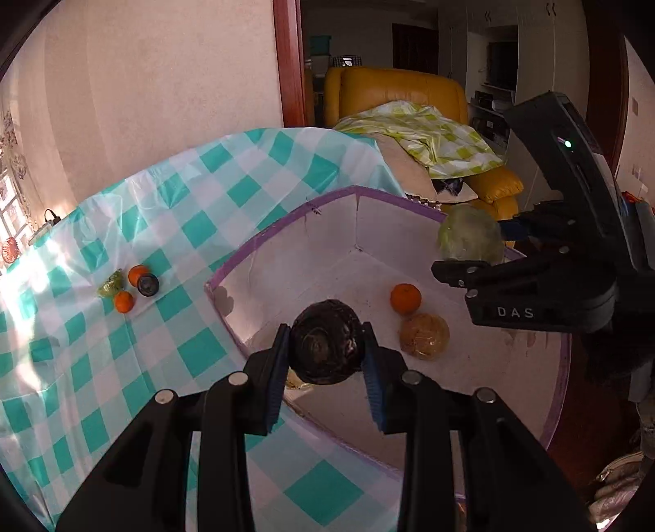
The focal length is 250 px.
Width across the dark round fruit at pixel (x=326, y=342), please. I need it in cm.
~3 cm.
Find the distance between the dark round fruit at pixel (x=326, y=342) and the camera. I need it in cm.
~10 cm.
